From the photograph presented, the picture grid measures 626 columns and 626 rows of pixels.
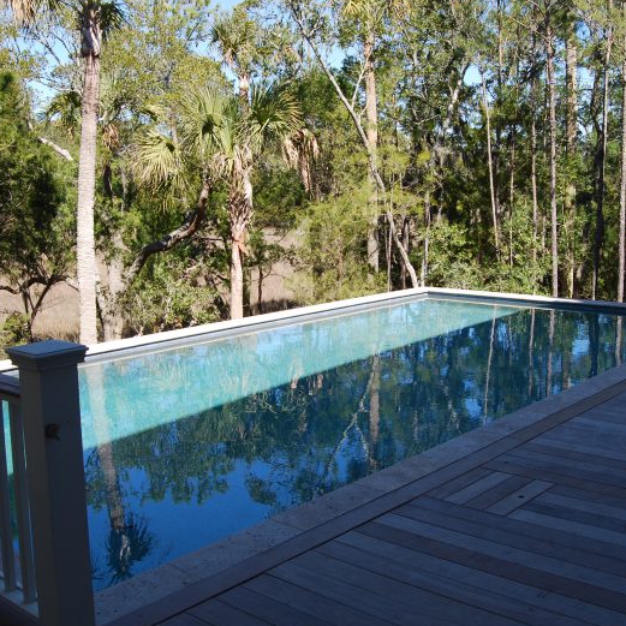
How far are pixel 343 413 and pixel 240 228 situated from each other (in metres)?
6.62

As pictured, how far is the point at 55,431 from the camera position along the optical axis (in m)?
2.05

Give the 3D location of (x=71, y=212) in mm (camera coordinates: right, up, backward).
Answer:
(-4067, 1699, -12725)

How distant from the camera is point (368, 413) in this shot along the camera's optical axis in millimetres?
5733

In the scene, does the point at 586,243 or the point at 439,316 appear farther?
the point at 586,243

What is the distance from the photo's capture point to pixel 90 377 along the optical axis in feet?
21.3

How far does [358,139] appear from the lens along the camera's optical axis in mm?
14368

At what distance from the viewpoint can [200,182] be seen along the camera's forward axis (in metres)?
13.5

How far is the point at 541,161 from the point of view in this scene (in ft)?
47.1

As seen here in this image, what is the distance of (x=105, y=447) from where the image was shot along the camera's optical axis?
513cm

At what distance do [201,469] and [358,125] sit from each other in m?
10.2

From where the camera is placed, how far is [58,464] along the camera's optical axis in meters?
2.06

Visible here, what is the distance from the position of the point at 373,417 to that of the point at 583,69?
444 inches

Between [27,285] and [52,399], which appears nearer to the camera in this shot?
[52,399]

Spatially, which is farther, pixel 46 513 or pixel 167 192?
pixel 167 192

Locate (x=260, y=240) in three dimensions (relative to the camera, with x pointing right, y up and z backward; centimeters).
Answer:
(-100, 136, -1425)

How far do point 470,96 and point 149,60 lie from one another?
244 inches

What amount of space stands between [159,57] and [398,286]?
6.41m

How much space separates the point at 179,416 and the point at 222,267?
855 cm

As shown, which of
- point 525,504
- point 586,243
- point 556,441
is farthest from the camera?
point 586,243

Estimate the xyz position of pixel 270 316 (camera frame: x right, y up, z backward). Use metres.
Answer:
(-0.48, -0.04, -8.60)

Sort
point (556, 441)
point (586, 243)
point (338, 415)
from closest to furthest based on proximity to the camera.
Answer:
1. point (556, 441)
2. point (338, 415)
3. point (586, 243)

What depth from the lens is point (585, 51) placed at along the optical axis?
1281 centimetres
